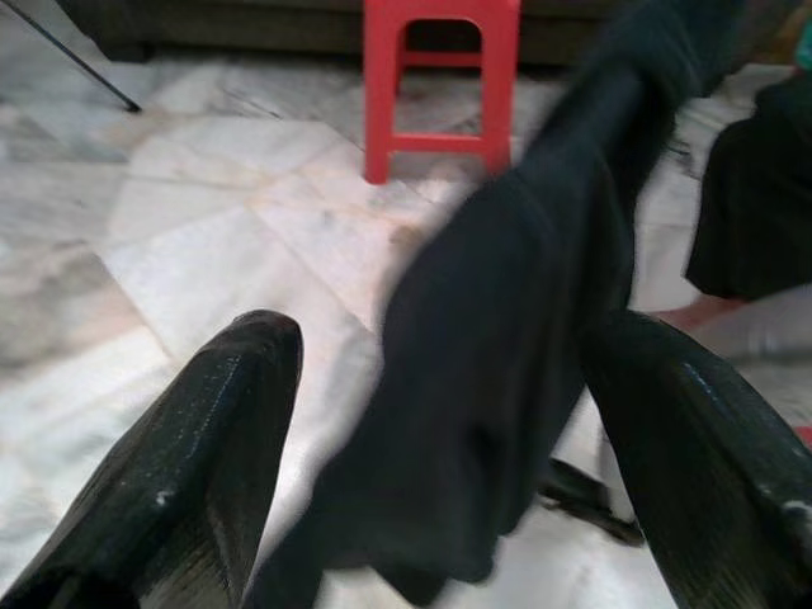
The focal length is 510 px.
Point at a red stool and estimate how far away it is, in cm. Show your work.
Location: (382, 45)
Endpoints: (367, 91), (511, 91)
Apparent span = 511 − 367 = 144 px
Real span ≈ 29.6 cm
Depth = focal length × real span / apparent span = 510 × 29.6 / 144 = 104.8 cm
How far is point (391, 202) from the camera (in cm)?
116.4
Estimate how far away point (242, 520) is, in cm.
6.8
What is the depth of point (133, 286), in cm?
106.2
